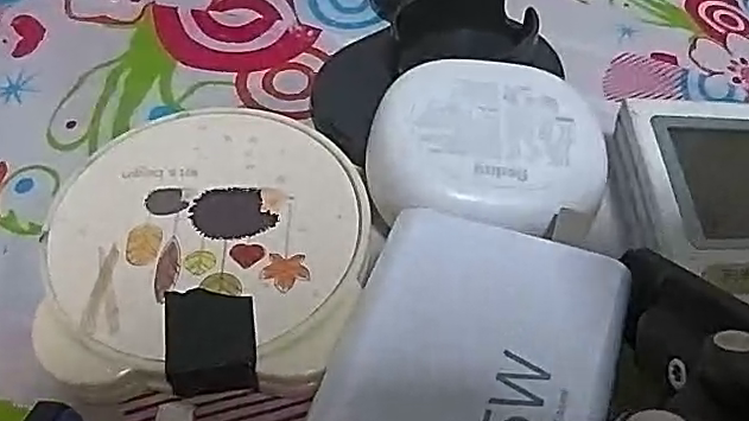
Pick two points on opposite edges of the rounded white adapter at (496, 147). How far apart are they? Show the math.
True size: about 5.1 cm
Edge pixels: (369, 135), (606, 159)
Size in pixels = sqrt((606 - 369)^2 + (159 - 135)^2) = 238 px
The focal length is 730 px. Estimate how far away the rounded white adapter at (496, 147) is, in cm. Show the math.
Depth = focal length * true size / size in pixels = 730 * 5.1 / 238 = 15.6 cm
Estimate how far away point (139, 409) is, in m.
0.133
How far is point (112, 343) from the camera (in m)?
0.136
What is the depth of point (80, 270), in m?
0.147
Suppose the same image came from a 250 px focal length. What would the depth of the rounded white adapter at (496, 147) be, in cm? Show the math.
Depth = focal length * true size / size in pixels = 250 * 5.1 / 238 = 5.4 cm
